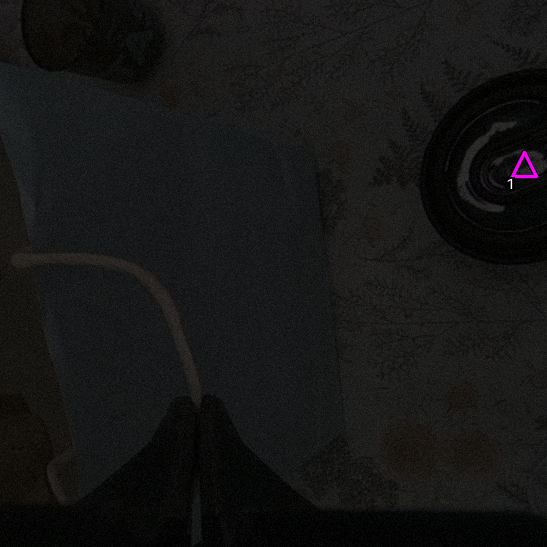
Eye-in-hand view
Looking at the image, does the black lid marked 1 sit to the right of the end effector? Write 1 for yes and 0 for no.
1
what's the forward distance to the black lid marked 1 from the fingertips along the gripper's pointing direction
14.4 centimeters
